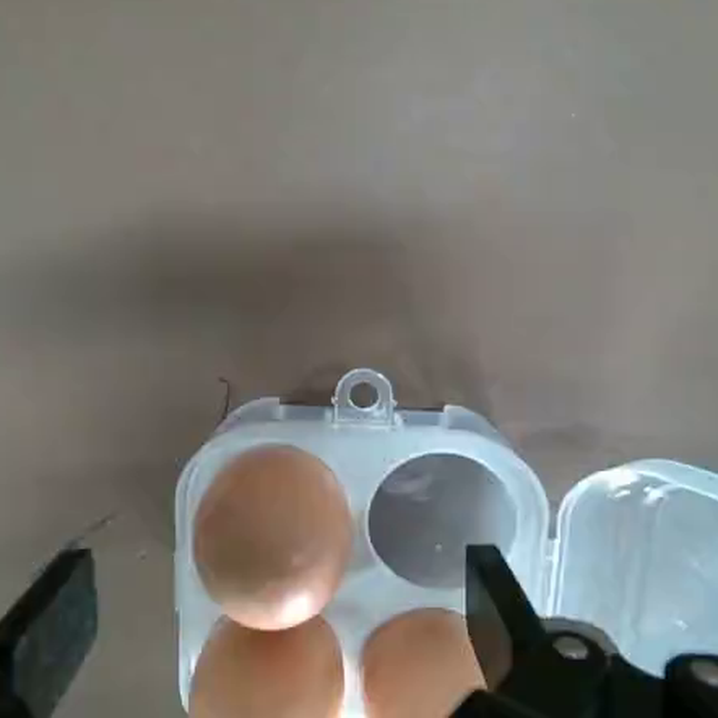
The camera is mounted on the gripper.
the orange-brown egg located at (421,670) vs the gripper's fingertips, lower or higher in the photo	lower
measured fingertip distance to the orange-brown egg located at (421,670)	51 millimetres
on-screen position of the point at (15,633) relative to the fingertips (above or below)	below
